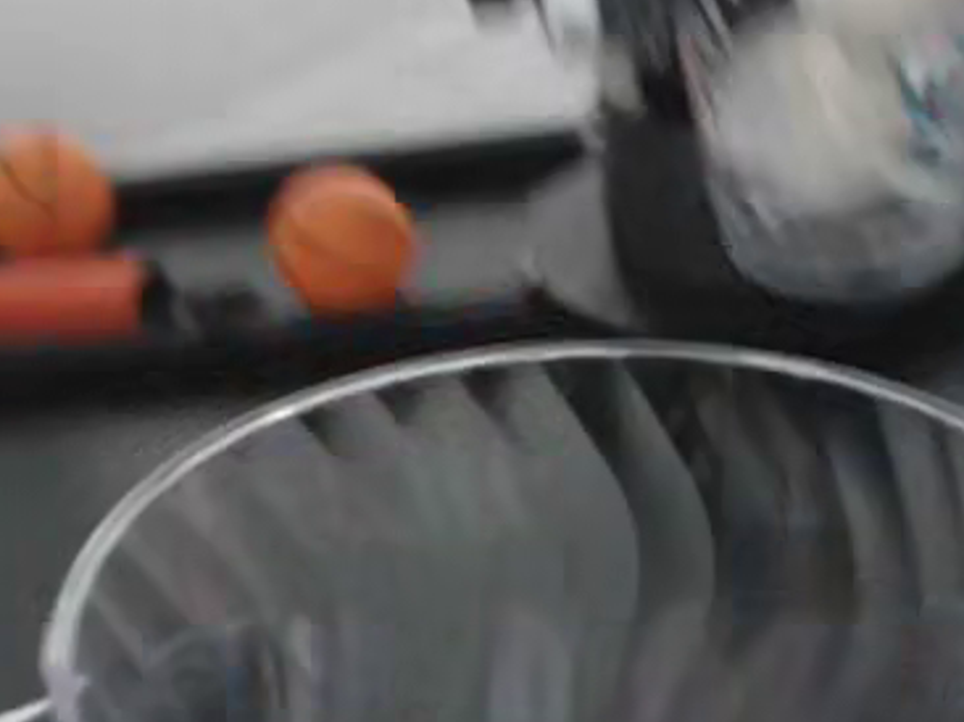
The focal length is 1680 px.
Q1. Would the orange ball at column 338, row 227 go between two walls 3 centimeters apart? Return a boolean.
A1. False

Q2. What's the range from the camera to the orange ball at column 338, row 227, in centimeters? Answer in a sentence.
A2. The orange ball at column 338, row 227 sits 73.1 centimeters from the camera.

